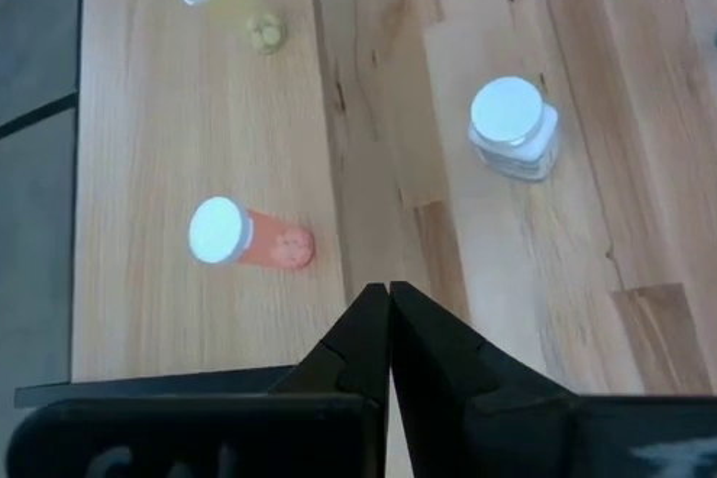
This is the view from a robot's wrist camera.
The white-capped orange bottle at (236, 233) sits 18.0 centimeters from the camera.
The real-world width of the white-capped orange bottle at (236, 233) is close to 2.1 centimeters.
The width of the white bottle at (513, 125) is 5.2 centimeters.
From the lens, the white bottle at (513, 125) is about 26.5 centimeters away.
